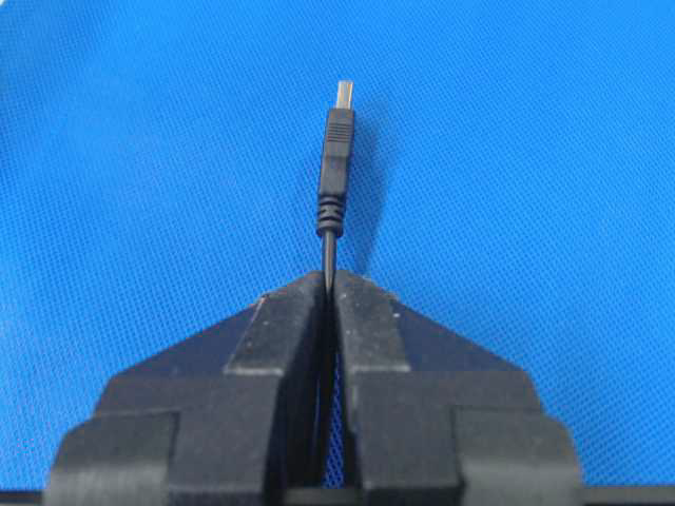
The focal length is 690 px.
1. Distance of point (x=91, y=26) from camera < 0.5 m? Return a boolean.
true
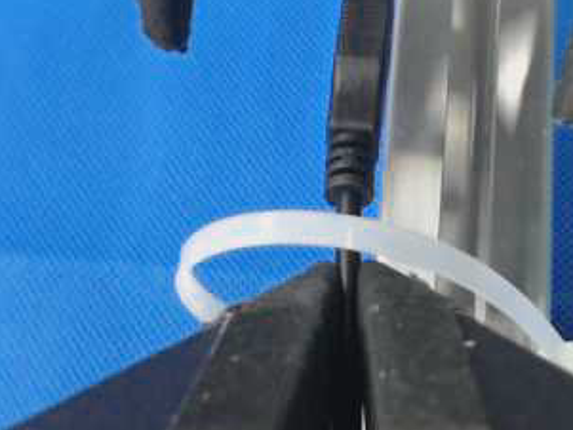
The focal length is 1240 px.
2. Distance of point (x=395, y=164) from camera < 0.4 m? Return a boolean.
true
